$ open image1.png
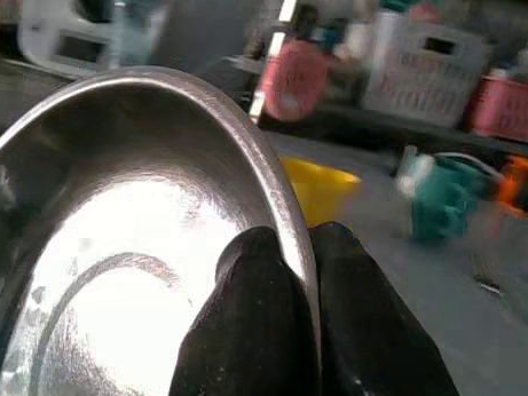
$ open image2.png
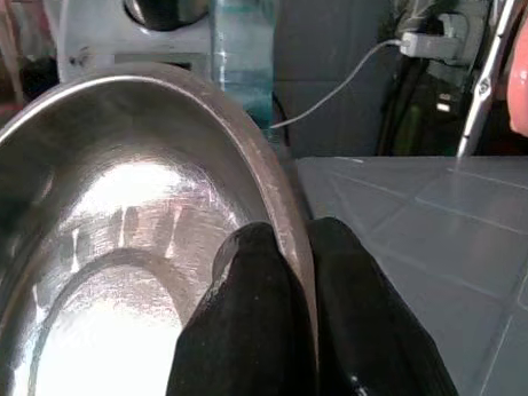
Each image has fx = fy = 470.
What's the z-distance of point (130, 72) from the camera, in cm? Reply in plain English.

Point (130, 72) appears at a camera distance of 12.6 centimetres.

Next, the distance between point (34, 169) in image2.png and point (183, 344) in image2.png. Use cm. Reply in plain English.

Point (183, 344) in image2.png lies at a distance from point (34, 169) in image2.png of about 12.4 centimetres.

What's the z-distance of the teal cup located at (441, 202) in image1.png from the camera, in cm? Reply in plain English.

The teal cup located at (441, 202) in image1.png appears at a camera distance of 51.8 centimetres.

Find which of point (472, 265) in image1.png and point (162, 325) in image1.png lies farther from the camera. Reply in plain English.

Comparing how far point (472, 265) in image1.png and point (162, 325) in image1.png are from the camera, the farther is point (472, 265) in image1.png.

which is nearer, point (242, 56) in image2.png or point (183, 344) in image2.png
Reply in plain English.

Of the two, point (242, 56) in image2.png and point (183, 344) in image2.png, the one nearest the camera is point (183, 344) in image2.png.

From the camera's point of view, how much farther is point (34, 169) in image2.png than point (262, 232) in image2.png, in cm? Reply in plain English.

Subtracting the depth of point (262, 232) in image2.png from that of point (34, 169) in image2.png gives 7.7 centimetres.

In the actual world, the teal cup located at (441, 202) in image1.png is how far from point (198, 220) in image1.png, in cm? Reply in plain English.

The real-world distance between the teal cup located at (441, 202) in image1.png and point (198, 220) in image1.png is approximately 43.8 centimetres.

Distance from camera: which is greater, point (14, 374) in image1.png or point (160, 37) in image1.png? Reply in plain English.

Of point (14, 374) in image1.png and point (160, 37) in image1.png, the camera is farther from point (160, 37) in image1.png.

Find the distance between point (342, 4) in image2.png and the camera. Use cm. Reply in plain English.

The distance between the lens and point (342, 4) in image2.png is 79.0 centimetres.

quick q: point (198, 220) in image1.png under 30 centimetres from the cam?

Yes.

